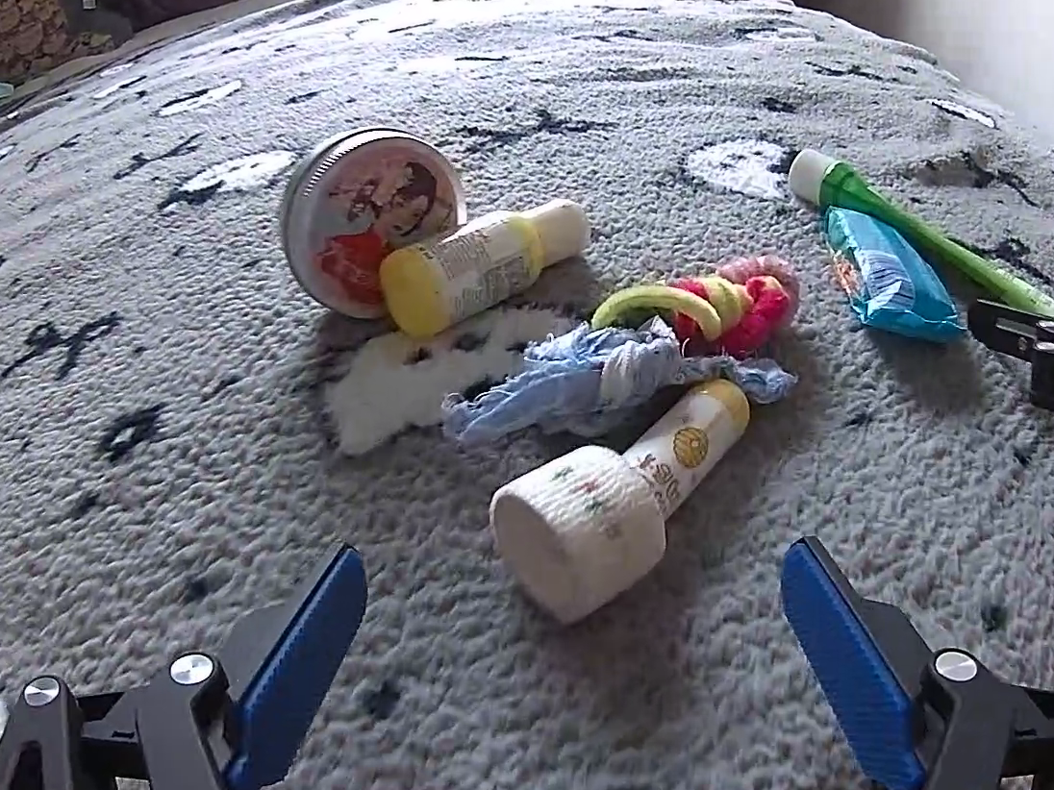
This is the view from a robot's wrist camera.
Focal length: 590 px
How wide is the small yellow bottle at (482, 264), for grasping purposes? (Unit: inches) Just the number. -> 1.2
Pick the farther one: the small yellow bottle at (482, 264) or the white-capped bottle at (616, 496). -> small yellow bottle
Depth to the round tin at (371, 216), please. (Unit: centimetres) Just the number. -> 18.8
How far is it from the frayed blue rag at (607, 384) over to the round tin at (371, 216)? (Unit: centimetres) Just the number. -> 10.2
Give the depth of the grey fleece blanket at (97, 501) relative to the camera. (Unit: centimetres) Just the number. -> 14.3
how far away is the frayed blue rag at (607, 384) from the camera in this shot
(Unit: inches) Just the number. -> 6.2
